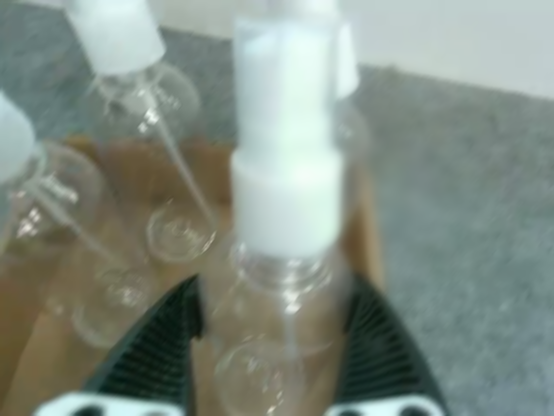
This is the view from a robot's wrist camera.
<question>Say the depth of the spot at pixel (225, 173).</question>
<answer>Looks like 20.0 cm.</answer>
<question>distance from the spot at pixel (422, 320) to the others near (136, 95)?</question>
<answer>Just about 15.7 cm.</answer>
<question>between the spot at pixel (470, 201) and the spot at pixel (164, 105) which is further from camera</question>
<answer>The spot at pixel (470, 201) is further away.</answer>
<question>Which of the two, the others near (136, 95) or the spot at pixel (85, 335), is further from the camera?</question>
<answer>The spot at pixel (85, 335) sits farther back.</answer>
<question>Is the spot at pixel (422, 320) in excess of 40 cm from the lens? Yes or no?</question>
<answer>no</answer>
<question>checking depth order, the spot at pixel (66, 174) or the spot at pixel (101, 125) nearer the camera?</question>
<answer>The spot at pixel (66, 174) sits closer.</answer>
